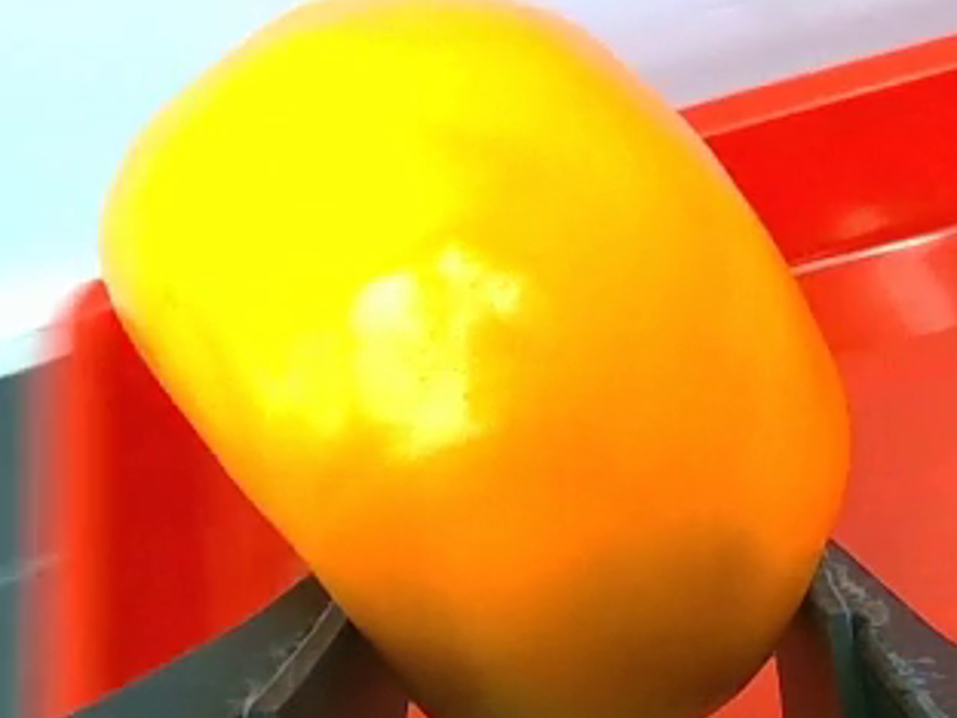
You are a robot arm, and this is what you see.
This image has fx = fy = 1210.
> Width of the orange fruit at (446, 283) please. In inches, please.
around 2.0 inches
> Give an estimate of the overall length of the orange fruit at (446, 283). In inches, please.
around 3.0 inches
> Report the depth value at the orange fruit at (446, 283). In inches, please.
around 3.6 inches
